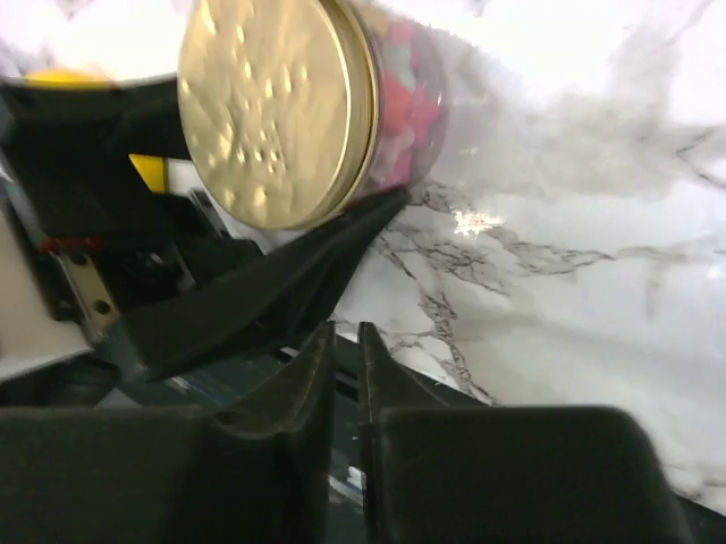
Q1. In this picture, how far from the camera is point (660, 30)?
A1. Roughly 13.4 cm from the viewpoint.

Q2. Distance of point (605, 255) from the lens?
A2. It's roughly 16.0 cm from the lens.

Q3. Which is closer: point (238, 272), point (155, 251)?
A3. Point (238, 272), by the look of it.

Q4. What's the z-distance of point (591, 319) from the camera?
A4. 16.9 cm.

